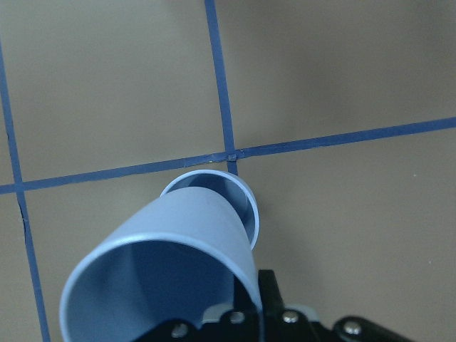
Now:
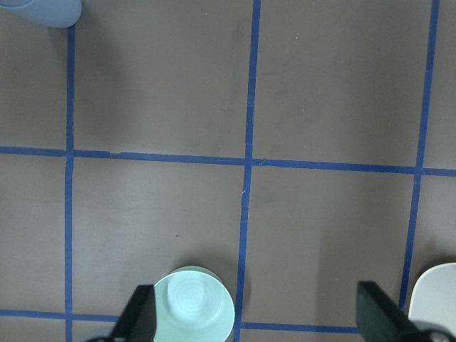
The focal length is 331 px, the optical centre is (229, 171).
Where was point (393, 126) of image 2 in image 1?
out of view
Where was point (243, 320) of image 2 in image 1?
out of view
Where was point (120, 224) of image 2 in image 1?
out of view
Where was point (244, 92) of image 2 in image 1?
out of view
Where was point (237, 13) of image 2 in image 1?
out of view
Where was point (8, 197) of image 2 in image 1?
out of view
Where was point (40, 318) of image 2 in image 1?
out of view
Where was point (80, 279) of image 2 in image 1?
out of view
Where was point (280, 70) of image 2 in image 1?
out of view
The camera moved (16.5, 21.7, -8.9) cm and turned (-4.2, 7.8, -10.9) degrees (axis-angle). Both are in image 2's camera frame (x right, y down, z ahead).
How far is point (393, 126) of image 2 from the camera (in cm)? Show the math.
Same point in image 1: out of view, so can't triangulate
Depth by eye ~ 45.5 cm
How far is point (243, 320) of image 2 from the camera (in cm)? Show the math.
Same point in image 1: out of view, so can't triangulate
Depth by eye ~ 48.5 cm
